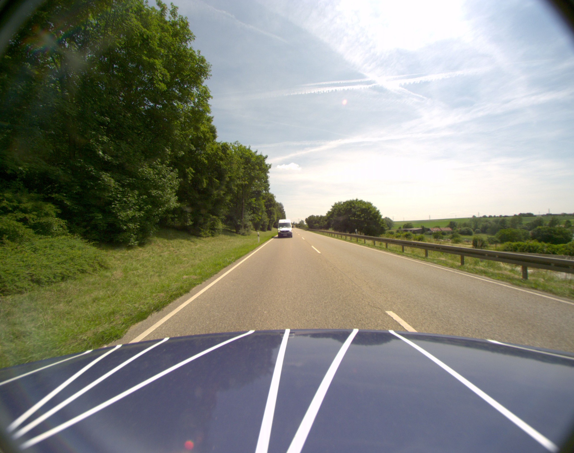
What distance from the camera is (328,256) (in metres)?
10.8

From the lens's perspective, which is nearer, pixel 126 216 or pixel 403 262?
pixel 403 262

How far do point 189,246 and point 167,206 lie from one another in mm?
3415

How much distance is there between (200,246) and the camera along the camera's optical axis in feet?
56.6

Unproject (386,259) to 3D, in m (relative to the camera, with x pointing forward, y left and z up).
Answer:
(10.12, -4.92, -1.55)

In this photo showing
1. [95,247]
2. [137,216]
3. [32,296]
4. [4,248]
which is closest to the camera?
[32,296]

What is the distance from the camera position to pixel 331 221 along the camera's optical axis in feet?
216

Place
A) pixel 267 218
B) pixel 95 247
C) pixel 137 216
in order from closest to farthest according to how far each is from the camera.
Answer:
1. pixel 95 247
2. pixel 137 216
3. pixel 267 218

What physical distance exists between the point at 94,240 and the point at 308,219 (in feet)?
212

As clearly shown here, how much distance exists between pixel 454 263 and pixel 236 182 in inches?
967

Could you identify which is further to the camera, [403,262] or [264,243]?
[264,243]

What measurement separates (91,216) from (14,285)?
230 inches

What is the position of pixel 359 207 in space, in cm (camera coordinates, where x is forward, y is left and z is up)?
(4817, -1715, 511)

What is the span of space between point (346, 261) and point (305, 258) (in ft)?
6.54

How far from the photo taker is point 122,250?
35.7ft

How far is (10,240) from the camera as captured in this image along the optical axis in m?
6.23

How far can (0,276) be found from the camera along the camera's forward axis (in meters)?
4.90

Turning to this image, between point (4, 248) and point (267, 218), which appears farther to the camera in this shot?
point (267, 218)

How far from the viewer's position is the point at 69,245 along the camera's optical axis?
770 centimetres

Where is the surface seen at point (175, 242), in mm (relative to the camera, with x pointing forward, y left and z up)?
(16067, 9016, -1133)

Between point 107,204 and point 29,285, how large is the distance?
20.9ft

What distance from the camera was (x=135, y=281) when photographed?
720 cm

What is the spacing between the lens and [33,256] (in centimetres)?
639
